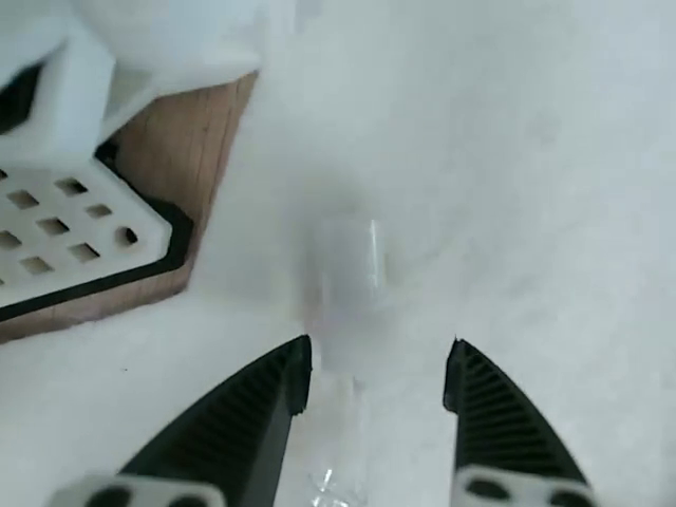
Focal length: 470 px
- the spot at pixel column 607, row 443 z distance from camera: 18 cm
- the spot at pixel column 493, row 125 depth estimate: 16 cm
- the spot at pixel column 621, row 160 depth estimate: 16 cm
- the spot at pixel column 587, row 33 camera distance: 15 cm
